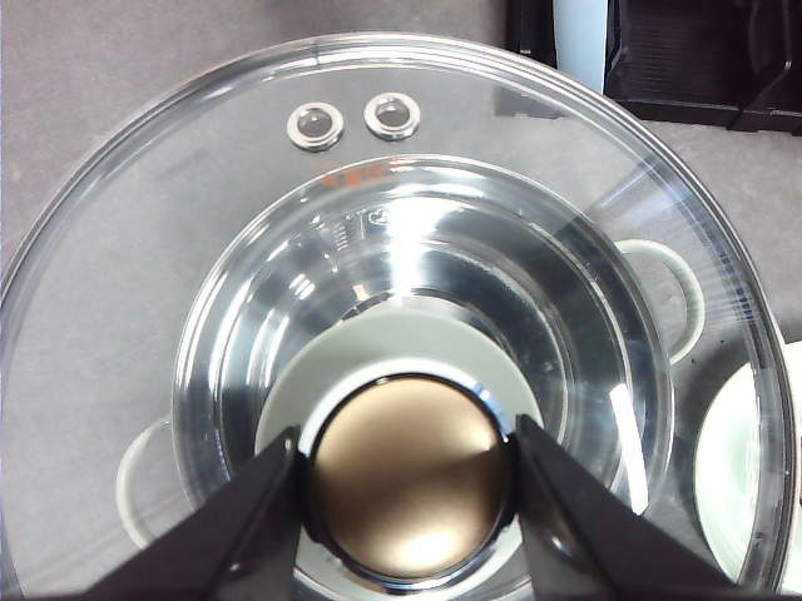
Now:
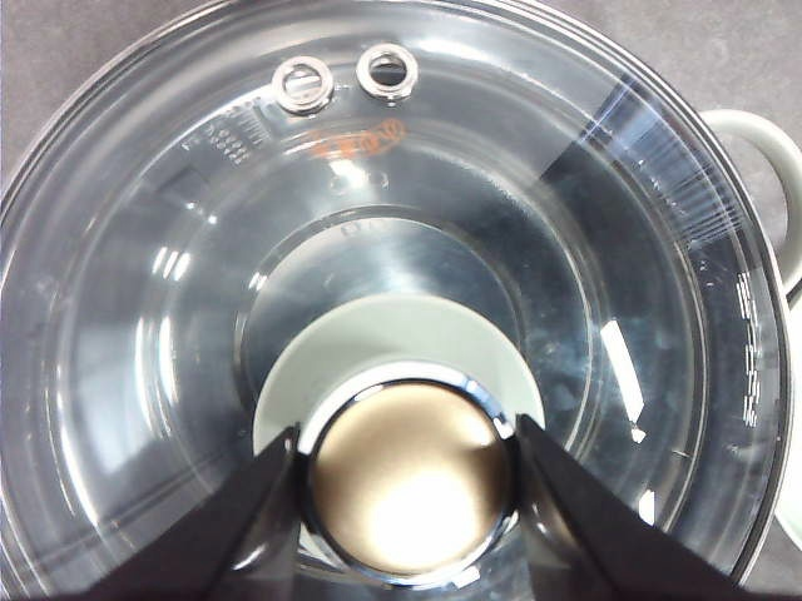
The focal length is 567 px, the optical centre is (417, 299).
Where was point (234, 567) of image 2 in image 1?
on the gripper
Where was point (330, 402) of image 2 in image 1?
moved
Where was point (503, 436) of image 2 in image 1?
moved
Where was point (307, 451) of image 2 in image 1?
moved
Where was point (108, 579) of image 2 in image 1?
on the gripper
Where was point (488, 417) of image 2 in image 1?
moved
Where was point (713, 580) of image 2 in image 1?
on the gripper
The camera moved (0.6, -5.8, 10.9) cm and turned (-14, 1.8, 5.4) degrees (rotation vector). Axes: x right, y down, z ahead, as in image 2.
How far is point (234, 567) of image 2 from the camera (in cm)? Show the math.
Same point in image 1: it moves with the camera, so can't triangulate
Estimated depth: about 8.0 cm
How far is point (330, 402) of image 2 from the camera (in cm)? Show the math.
Same point in image 1: it moved, so can't triangulate
Estimated depth: about 11.5 cm
